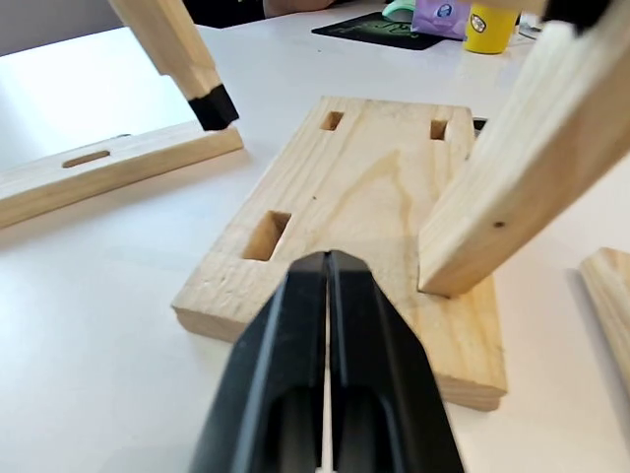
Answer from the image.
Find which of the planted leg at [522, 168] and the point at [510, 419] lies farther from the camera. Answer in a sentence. Between the point at [510, 419] and the planted leg at [522, 168], the one that lies farther from the camera is the point at [510, 419].
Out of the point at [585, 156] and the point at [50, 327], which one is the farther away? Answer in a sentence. Checking the point at [585, 156] against the point at [50, 327], the farther from the camera turns out to be the point at [50, 327].
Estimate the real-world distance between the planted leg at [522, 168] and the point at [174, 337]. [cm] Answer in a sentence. The straight-line distance between the planted leg at [522, 168] and the point at [174, 337] is 15.3 cm.
